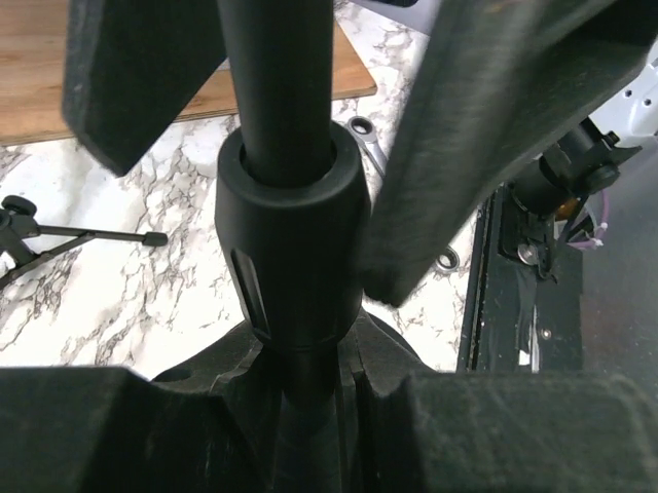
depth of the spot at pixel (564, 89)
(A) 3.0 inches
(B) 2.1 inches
(A)
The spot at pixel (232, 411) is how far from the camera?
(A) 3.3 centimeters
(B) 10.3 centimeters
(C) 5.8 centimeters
(C)
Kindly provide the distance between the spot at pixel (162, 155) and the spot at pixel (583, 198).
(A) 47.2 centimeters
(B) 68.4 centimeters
(A)
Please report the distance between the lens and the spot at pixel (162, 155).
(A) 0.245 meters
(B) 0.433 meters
(B)
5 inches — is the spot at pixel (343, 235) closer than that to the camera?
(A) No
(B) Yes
(B)
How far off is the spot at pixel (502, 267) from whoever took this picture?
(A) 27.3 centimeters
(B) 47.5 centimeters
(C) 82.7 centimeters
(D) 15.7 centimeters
(B)
